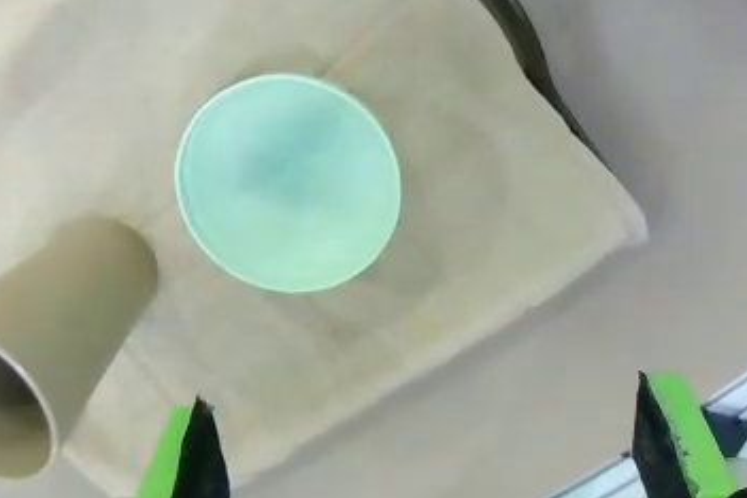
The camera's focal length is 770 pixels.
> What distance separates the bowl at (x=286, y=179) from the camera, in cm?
About 38.1 cm
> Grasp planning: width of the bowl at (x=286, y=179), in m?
About 0.115 m
